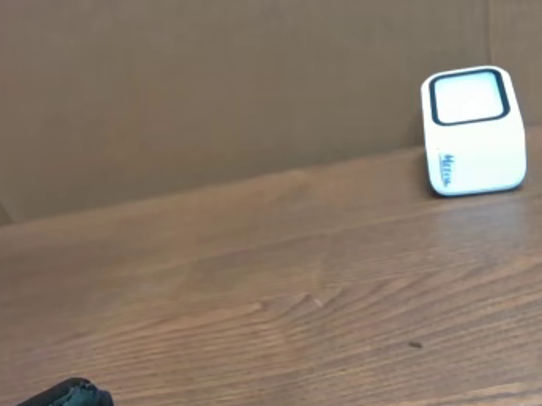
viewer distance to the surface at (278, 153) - 663 millimeters.
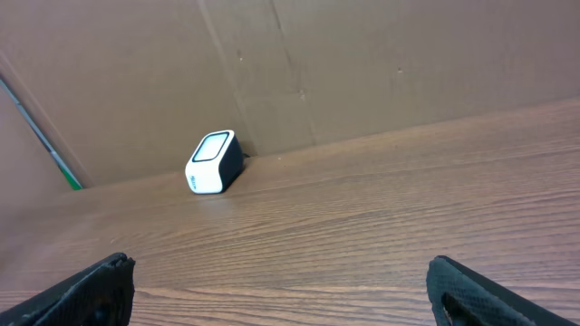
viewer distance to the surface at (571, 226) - 283 millimeters.
